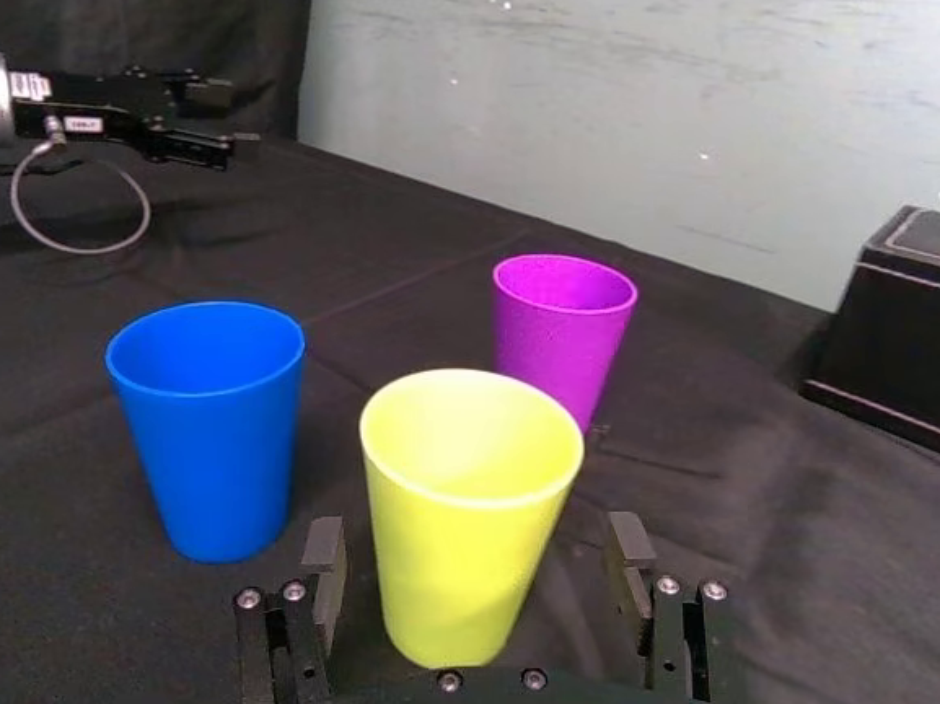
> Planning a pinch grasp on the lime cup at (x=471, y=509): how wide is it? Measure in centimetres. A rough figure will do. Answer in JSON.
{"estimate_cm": 5}
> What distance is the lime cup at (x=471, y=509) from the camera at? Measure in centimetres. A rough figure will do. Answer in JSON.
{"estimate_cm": 15}
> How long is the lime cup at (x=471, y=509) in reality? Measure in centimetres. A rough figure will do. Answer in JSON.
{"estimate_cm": 9}
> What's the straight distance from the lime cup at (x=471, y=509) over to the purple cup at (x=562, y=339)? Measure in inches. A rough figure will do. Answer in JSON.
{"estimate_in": 5}
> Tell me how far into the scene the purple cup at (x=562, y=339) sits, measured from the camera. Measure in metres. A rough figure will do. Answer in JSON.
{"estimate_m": 0.26}
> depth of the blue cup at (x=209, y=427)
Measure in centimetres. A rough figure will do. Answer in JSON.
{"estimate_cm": 20}
